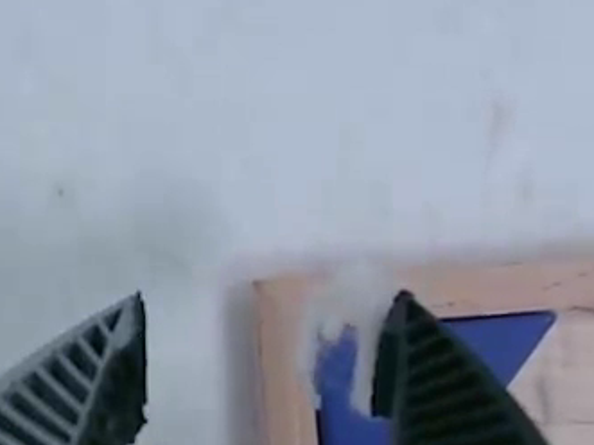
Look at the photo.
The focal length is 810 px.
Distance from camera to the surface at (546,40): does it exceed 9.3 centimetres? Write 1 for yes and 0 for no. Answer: 1
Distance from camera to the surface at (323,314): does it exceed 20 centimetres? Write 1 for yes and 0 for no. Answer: 0
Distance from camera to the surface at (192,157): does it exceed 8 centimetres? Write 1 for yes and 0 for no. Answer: 1
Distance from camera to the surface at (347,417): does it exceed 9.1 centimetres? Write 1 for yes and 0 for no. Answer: 1
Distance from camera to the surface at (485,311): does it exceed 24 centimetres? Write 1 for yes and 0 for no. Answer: 0
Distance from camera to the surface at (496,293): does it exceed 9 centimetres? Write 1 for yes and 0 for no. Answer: 1
